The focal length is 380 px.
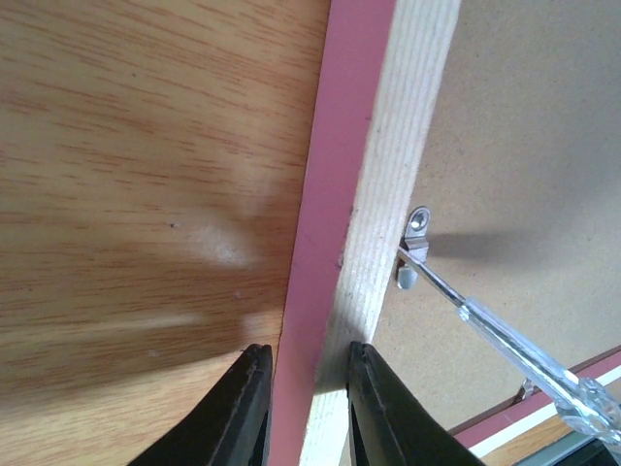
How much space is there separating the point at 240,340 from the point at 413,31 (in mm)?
81

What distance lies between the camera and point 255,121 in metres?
0.078

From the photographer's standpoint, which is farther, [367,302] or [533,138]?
[533,138]

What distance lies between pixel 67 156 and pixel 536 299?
17.0 cm

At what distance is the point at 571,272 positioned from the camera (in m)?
0.164

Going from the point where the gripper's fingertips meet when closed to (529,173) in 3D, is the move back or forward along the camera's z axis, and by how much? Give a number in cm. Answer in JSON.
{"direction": "forward", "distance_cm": 2.2}

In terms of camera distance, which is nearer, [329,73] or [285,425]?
[329,73]

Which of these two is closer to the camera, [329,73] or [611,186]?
[329,73]

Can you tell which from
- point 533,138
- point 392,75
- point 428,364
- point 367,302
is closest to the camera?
point 392,75

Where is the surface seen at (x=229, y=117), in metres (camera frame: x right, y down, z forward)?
(-0.015, -0.022, 0.075)

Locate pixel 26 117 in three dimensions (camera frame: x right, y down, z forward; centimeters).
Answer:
(-4.4, -1.8, 5.9)

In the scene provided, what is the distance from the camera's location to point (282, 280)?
9.8 cm

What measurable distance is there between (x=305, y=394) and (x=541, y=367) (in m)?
0.060

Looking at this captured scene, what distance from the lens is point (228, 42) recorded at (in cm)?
6.9

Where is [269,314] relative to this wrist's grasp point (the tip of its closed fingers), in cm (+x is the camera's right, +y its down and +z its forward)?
(-1.1, -1.2, 0.6)

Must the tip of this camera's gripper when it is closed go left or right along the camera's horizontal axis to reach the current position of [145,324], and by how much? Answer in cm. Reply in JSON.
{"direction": "left", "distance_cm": 3.7}

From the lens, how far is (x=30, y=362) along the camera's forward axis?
7.6 centimetres

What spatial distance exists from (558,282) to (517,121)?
0.091m

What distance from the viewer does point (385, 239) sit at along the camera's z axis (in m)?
0.081

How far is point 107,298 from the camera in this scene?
0.255 ft

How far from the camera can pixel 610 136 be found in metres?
0.133

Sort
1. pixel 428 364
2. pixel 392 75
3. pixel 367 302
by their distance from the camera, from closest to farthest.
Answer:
pixel 392 75 → pixel 367 302 → pixel 428 364

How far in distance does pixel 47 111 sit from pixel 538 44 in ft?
0.364

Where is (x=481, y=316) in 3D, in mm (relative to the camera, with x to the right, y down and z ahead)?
(45, 22, 98)

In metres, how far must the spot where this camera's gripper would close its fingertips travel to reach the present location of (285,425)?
0.025

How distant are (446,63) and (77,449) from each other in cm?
12.5

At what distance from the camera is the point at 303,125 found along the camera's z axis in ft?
0.273
